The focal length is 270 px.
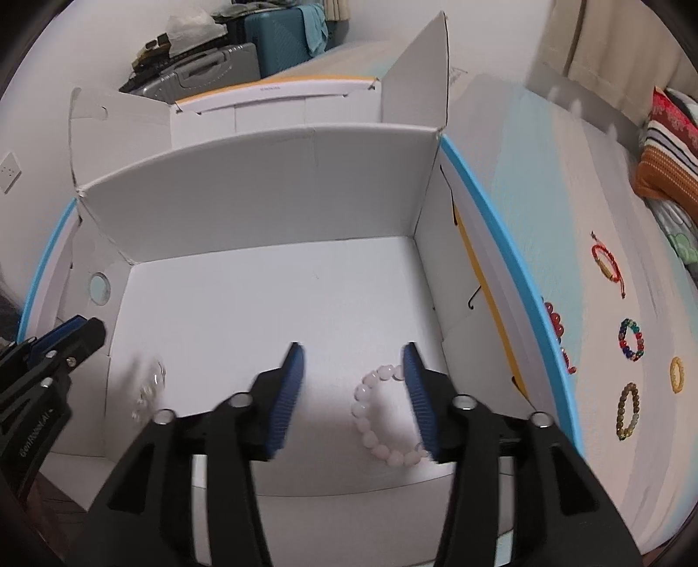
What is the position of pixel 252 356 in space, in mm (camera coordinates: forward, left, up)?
(199, 83, -58)

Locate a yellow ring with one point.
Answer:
[676, 374]

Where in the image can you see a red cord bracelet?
(607, 266)

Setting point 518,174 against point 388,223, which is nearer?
point 388,223

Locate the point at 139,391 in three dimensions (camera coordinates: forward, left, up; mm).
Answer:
(170, 196, -97)

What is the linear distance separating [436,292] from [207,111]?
1.378 ft

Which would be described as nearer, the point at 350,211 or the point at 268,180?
the point at 268,180

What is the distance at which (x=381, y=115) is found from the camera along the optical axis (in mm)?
354

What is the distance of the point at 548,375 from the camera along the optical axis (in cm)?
8.8

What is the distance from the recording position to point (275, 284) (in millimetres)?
233

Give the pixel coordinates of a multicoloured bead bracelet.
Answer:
(631, 338)

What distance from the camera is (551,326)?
9.4 cm

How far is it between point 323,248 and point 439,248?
4.37 inches

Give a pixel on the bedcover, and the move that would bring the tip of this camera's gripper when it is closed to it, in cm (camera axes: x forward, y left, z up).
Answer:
(545, 182), offset (24.6, -34.6, 22.2)

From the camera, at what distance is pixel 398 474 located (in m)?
0.16

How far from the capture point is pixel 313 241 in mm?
259

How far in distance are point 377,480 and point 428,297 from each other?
15.8cm

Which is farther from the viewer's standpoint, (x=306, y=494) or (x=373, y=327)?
(x=373, y=327)

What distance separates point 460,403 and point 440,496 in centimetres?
14.7

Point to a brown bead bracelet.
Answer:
[628, 410]

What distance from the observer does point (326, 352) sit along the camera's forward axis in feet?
0.67

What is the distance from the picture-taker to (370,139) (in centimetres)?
17.4

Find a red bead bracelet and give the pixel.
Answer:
[555,323]
